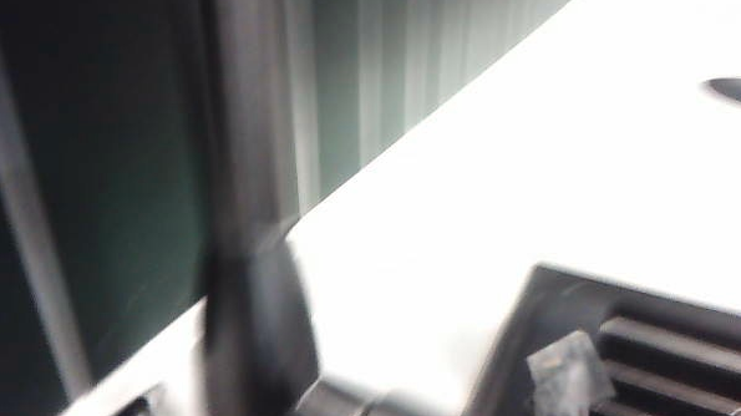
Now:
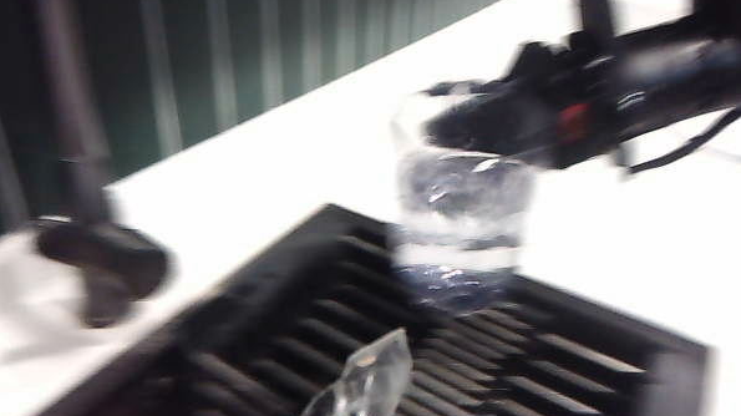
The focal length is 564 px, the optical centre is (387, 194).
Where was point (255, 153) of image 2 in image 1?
[400, 195]
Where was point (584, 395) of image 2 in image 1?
out of view
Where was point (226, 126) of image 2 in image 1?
[366, 155]
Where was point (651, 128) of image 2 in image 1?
out of view
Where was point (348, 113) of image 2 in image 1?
[477, 133]
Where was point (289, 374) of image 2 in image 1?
out of view
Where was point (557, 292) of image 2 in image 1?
out of view
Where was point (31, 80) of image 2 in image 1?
[100, 61]
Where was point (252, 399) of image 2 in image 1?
out of view
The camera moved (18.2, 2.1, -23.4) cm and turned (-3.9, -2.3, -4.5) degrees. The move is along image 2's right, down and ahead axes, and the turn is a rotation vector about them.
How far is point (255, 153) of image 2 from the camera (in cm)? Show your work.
Same point in image 1: (400, 195)
Lens distortion: small
With the camera's turn undone = (400, 195) rotated by (3.9, 2.3, 4.5) degrees = (424, 158)
Shift in x = 424 - 255 = 169 px
Pixels from centre = 424 - 387 = 37 px
Depth = (focal length · move right - pixels from centre · move ahead) / shift = (564 · 18.2 - 37 · (-23.4)) / 169 = (10264.8 - (-865.8)) / 169 = 11130.6 / 169 = 65.9 cm
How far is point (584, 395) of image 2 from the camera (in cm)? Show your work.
Same point in image 1: out of view, so can't triangulate
Depth ≈ 48.8 cm
